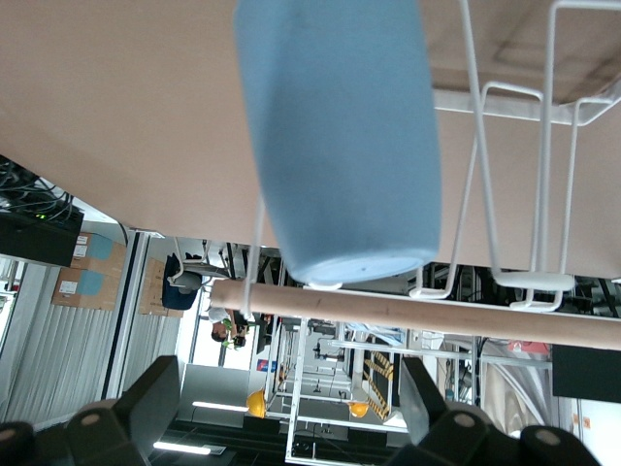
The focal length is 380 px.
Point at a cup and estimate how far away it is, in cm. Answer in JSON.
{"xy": [339, 136], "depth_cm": 11.6}
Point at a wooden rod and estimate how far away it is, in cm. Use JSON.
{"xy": [416, 312], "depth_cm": 17.4}
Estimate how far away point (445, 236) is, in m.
0.658
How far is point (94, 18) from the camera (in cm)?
25.0
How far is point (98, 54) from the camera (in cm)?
28.6
